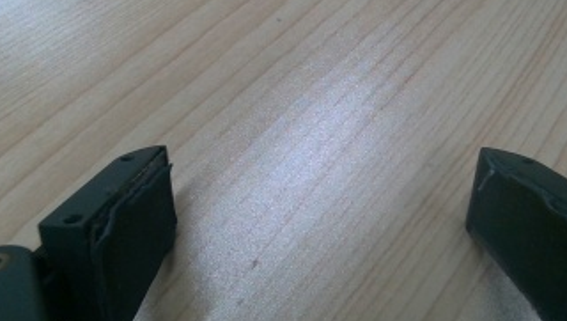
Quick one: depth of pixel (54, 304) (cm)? 6.5 centimeters
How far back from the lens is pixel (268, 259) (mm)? 99 millimeters
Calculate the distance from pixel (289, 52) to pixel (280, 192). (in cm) 5.0 centimeters
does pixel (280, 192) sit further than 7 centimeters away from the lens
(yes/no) yes
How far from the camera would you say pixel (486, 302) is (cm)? 9.3 centimeters
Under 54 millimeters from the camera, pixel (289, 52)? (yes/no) no
